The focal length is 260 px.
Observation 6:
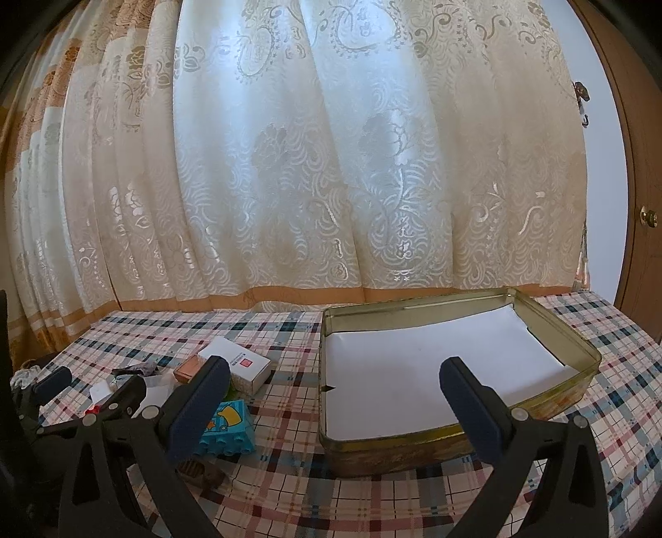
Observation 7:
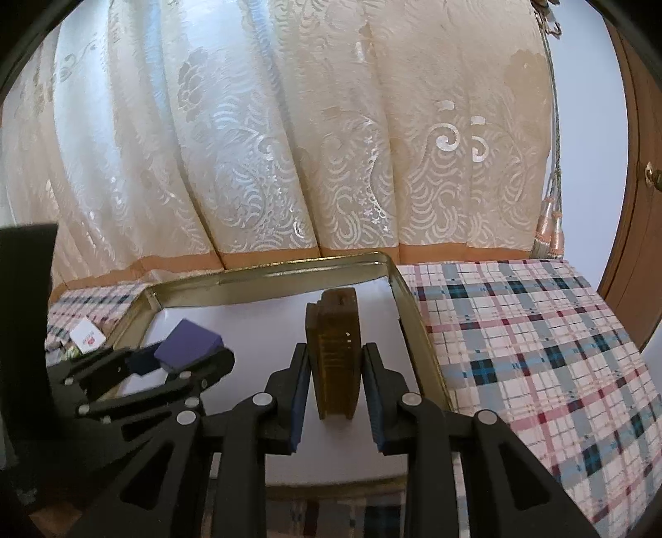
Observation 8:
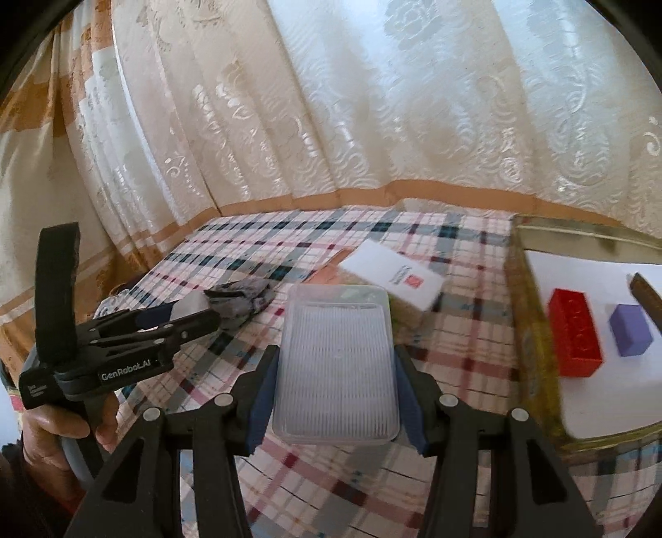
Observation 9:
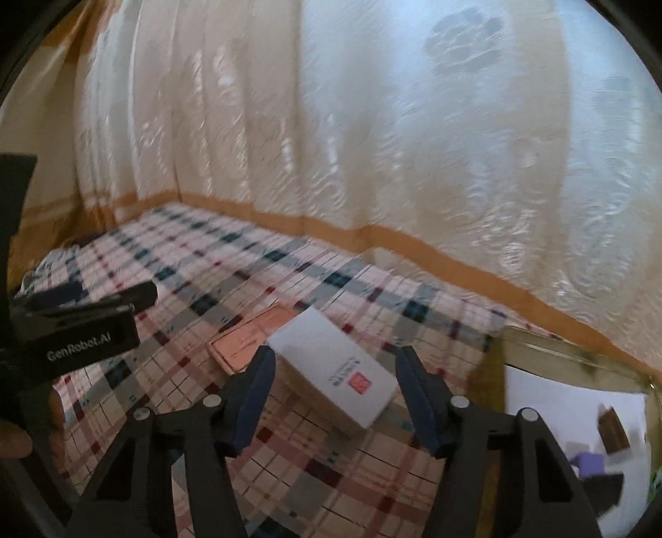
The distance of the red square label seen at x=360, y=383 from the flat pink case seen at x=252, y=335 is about 8.5 centimeters.
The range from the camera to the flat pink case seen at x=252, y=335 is 17.4 centimeters.
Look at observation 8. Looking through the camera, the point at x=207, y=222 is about 54.5 centimeters away.
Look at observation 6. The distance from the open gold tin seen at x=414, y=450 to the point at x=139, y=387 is 19.6 centimeters.
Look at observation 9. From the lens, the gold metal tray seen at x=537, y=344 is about 14.5 centimeters away.
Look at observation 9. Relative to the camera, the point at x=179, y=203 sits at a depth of 43.8 centimeters.
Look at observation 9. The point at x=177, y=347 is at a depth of 17.3 centimeters.
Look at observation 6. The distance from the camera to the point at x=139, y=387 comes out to 12.9 centimeters.
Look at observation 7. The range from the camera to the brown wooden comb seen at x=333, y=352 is 10.9 centimeters.
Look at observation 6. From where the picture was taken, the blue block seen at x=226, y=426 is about 17.2 centimeters away.
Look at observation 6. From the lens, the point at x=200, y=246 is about 38.5 centimeters away.
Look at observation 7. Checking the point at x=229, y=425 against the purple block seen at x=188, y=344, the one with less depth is the point at x=229, y=425.
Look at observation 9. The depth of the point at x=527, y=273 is 20.4 centimeters.
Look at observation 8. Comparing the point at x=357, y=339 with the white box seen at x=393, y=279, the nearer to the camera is the point at x=357, y=339.
